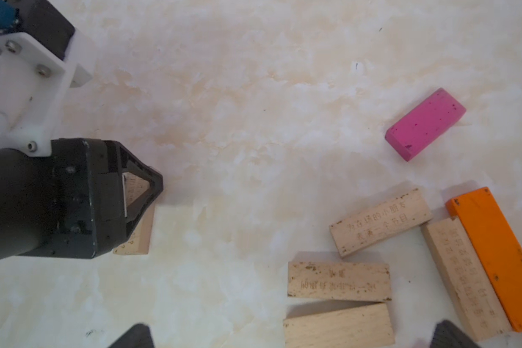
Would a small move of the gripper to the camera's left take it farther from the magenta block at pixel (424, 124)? yes
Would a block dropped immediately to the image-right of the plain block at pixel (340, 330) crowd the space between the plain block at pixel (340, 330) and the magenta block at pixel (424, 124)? yes
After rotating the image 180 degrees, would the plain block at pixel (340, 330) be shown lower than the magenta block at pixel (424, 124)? no
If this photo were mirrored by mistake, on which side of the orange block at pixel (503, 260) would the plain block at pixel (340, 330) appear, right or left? right
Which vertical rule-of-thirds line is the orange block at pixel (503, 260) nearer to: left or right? right
